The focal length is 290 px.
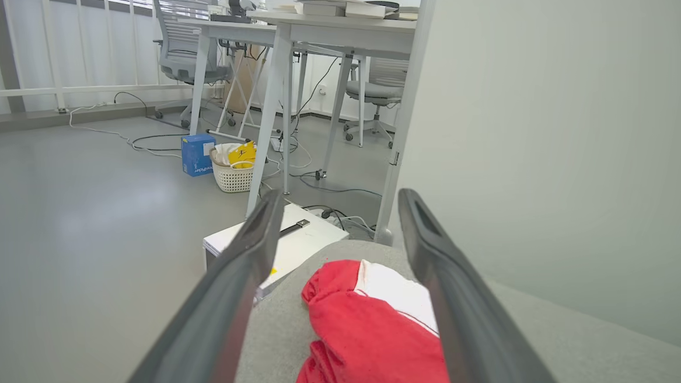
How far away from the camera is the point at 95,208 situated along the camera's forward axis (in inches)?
45.48

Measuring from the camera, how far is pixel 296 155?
203.8cm

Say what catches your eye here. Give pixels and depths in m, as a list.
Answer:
- white basket (231,173): 1.339 m
- blue box (196,155): 1.465 m
- garment (372,336): 0.242 m

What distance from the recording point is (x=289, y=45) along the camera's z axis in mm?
915

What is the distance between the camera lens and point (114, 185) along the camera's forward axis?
1345 millimetres

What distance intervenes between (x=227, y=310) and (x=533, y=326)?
422mm

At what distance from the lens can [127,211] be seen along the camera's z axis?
3.827 ft

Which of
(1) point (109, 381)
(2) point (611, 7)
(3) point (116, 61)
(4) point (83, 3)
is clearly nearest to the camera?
(2) point (611, 7)

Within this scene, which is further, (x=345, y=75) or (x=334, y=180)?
(x=334, y=180)

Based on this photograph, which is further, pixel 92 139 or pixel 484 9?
pixel 92 139

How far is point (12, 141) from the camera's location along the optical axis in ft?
5.573

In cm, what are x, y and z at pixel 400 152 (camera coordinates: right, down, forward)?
(14.4, -9.5, 69.1)

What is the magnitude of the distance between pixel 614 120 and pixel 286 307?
0.611m

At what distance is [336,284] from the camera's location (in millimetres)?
302

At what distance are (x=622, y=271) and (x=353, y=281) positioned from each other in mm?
574

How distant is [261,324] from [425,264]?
0.311 m

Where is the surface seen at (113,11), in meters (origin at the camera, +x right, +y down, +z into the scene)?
(-1.809, -1.433, 2.058)

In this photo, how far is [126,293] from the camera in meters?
0.795
